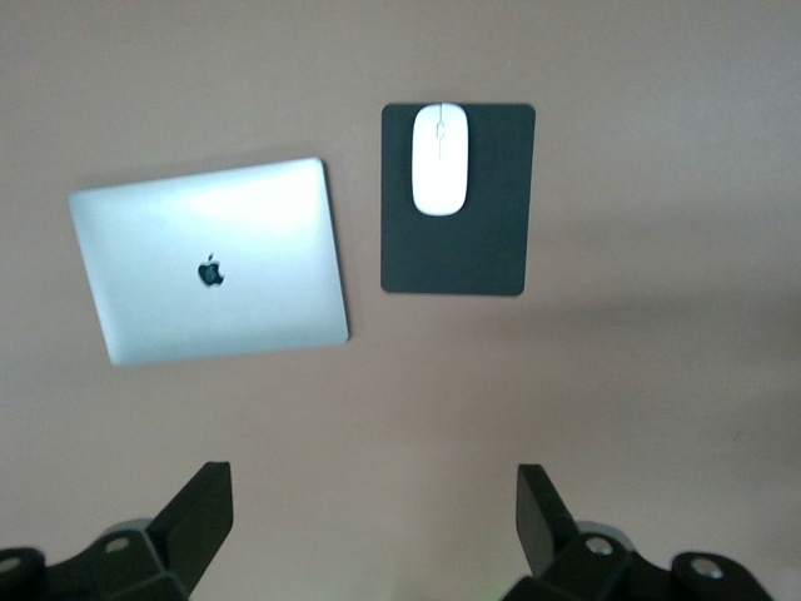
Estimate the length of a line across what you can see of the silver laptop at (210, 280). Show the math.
Actual size: about 21.3 cm
Edges: (195, 175), (221, 354)
Size in the image = sqrt((221 - 195)^2 + (354 - 175)^2) = 181 px
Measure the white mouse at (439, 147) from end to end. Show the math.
Actual size: about 11.5 cm
Edges: (439, 104), (439, 215)
Size in the image = 215 - 104 = 111 px
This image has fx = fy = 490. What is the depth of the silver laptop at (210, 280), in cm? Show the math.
Distance from the camera = focal length * actual size / size in the image = 490 * 21.3 / 181 = 57.7 cm
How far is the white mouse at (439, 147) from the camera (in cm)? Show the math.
Distance from the camera = focal length * actual size / size in the image = 490 * 11.5 / 111 = 50.8 cm
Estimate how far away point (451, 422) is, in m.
0.600
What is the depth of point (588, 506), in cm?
61.3
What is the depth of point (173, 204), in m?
0.557
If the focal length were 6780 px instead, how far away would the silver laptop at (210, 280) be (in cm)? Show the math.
Distance from the camera = focal length * actual size / size in the image = 6780 * 21.3 / 181 = 797.9 cm
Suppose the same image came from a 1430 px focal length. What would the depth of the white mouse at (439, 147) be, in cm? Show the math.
Distance from the camera = focal length * actual size / size in the image = 1430 * 11.5 / 111 = 148.2 cm
